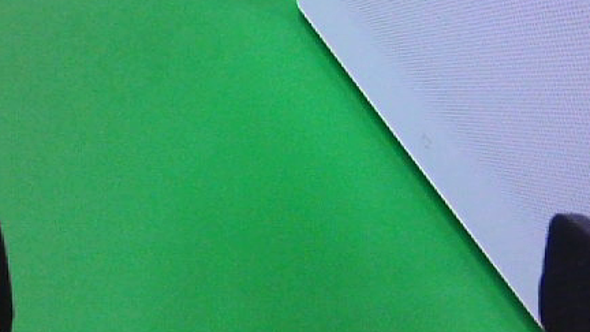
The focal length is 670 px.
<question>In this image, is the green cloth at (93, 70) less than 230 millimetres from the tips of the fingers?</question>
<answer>No</answer>
